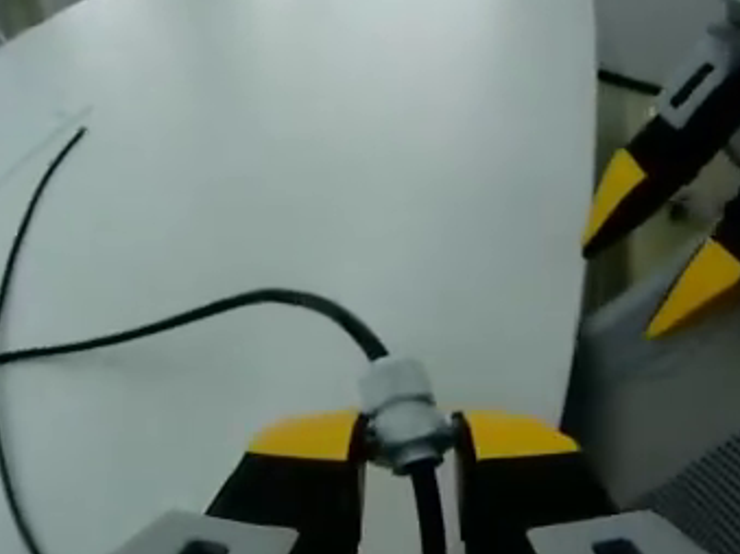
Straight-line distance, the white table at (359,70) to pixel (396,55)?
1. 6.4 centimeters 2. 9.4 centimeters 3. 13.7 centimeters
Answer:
1. 6.4 centimeters
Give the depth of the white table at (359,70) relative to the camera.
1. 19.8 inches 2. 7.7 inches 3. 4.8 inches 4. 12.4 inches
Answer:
1. 19.8 inches
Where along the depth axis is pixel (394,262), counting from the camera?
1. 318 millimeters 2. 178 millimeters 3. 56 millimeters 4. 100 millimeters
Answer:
1. 318 millimeters
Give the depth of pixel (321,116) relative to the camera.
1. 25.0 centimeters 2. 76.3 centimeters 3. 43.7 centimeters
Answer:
3. 43.7 centimeters
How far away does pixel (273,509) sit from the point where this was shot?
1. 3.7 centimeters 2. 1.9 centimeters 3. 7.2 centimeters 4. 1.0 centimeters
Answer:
3. 7.2 centimeters
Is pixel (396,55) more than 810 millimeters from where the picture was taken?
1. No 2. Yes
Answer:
1. No
